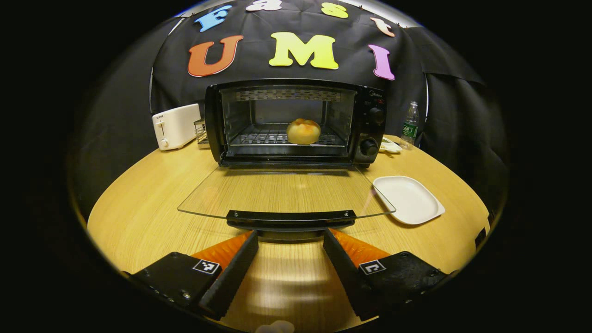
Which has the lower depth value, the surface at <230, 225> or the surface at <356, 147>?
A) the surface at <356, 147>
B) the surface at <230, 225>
B
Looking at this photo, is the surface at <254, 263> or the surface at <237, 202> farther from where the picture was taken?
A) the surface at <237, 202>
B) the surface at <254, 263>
A
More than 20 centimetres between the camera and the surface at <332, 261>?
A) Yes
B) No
B
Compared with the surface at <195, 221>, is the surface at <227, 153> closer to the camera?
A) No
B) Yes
A
